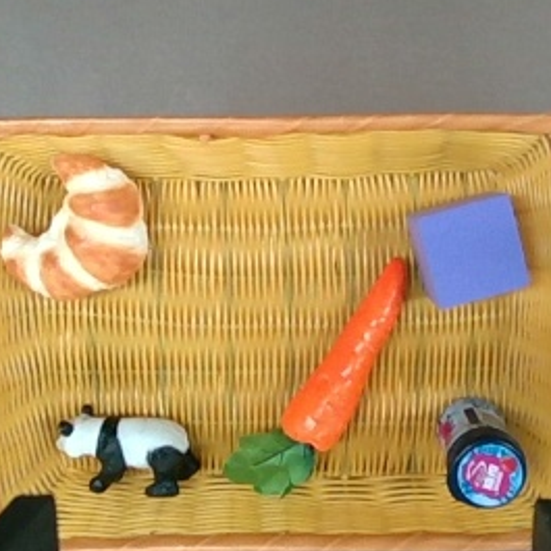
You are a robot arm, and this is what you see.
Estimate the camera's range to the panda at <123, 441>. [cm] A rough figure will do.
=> 54 cm
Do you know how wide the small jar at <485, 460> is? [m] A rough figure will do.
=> 0.04 m
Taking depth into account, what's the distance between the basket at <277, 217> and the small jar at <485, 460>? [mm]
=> 214 mm
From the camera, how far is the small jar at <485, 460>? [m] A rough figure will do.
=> 0.49 m
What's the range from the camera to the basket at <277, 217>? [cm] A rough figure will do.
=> 57 cm
